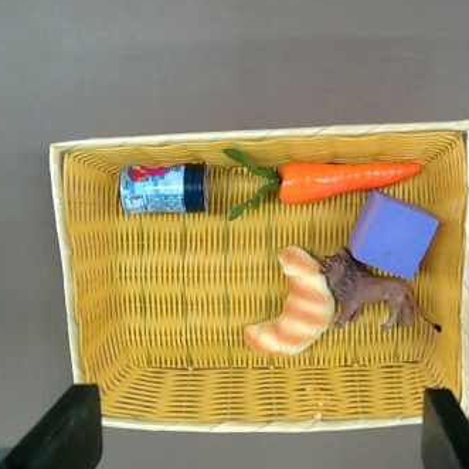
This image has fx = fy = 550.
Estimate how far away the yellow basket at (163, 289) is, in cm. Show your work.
Actual size ≈ 28.7 cm
Edges: (263, 131), (278, 430)
Size in the image = √((278 − 263)² + (430 − 131)²) = 299 px
Depth = focal length × actual size ÷ size in the image = 550 × 28.7 ÷ 299 = 52.8 cm
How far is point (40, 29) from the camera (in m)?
0.544
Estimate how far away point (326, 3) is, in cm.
53.7
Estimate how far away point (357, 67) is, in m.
0.545
